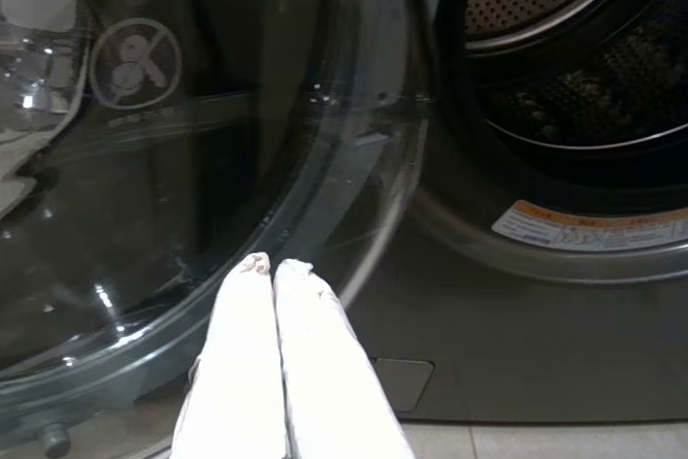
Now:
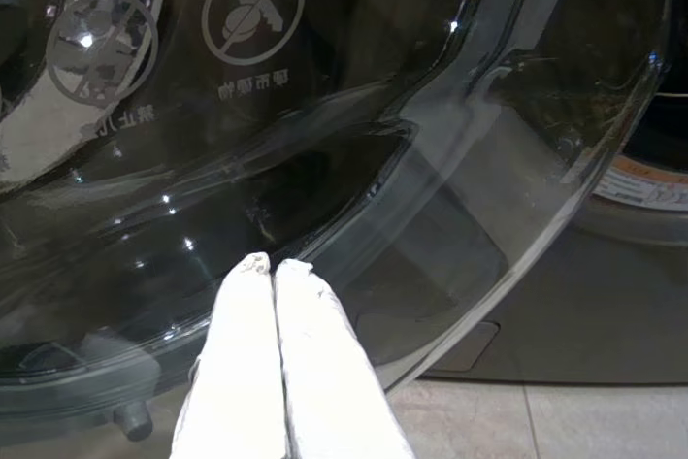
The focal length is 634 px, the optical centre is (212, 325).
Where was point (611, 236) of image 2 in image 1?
[523, 275]
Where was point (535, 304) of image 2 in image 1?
[464, 342]
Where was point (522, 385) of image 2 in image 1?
[468, 425]
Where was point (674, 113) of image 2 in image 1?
[573, 162]
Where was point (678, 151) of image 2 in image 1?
[576, 196]
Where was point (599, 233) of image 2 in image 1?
[511, 272]
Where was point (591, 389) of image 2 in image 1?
[536, 428]
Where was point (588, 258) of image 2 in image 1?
[506, 297]
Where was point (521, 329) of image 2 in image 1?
[456, 368]
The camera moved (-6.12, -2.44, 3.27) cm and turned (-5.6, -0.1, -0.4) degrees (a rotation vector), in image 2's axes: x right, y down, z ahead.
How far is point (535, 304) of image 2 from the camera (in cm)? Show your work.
Same point in image 1: (464, 342)
Lens distortion: small
Without the rotation = (464, 342) rotated by (5.6, 0.1, 0.4) degrees = (466, 282)
Disparity in x = 466 - 535 = -69 px
Pixels from centre = 466 - 212 = 254 px
Depth = (focal length * move right - pixels from centre * move ahead) / disparity = (634 * (-6.12) - 254 * 3.27) / (-69) = (-3880.08 - 830.58) / (-69) = -4710.66 / (-69) = 68.3 cm
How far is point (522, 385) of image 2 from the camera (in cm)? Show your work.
Same point in image 1: (468, 425)
Lens distortion: small
Without the rotation = (468, 425) rotated by (5.6, 0.1, 0.4) degrees = (466, 364)
Disparity in x = 466 - 522 = -56 px
Pixels from centre = 466 - 212 = 254 px
Depth = (focal length * move right - pixels from centre * move ahead) / disparity = (634 * (-6.12) - 254 * 3.27) / (-56) = (-3880.08 - 830.58) / (-56) = -4710.66 / (-56) = 84.1 cm
